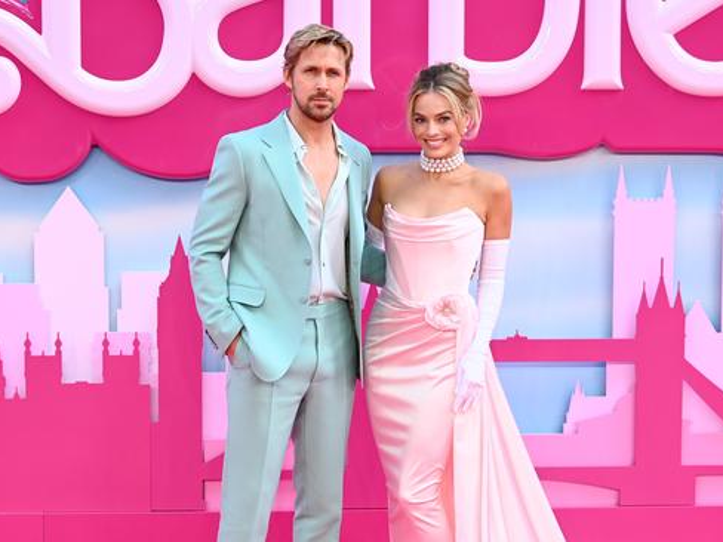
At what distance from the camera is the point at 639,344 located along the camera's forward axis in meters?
3.29

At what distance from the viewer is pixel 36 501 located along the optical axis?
3.32 metres

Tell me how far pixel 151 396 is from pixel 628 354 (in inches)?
71.3

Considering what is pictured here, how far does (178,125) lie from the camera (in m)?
3.24

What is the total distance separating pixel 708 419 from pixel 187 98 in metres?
2.33

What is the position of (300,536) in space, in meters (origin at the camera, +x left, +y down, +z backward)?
(0.19, 0.80, -2.65)

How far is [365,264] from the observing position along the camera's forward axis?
9.06ft

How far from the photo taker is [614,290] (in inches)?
131

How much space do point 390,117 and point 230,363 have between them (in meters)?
1.20

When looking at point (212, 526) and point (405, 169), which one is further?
point (212, 526)

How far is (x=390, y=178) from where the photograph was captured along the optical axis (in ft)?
8.86

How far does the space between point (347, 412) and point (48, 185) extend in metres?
1.50

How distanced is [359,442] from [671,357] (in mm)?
1225

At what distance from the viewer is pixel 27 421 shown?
329cm

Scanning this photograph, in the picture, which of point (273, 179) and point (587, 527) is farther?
point (587, 527)

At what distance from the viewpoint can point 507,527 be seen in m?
2.71

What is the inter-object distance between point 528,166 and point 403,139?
490mm

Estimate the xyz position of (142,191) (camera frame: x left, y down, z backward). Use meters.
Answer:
(0.82, -0.30, -3.29)

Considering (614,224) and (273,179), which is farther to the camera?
(614,224)

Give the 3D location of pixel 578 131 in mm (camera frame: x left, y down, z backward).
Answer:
(-816, -526, -3262)

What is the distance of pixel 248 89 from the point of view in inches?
125
